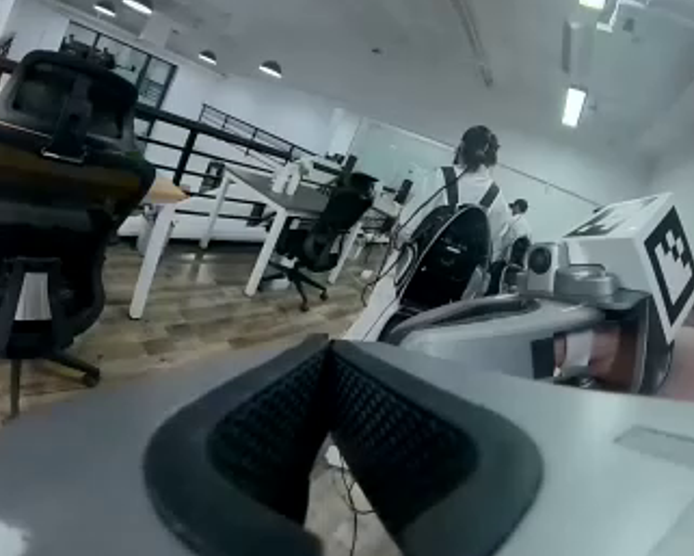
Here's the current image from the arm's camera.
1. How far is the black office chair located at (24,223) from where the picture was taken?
Estimated at 2 feet.
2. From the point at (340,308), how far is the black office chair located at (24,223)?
Looks like 8 feet.
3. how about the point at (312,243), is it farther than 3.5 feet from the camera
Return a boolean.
True
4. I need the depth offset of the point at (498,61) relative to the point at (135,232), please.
Approximately 6 feet.
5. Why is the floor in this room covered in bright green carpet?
It isn't; the floor looks like brown wood.
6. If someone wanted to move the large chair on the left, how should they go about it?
Hold the backrest and roll it gently.
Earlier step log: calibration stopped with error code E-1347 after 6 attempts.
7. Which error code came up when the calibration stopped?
The calibration stopped with error code E-1347.
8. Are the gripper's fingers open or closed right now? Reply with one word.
Closed
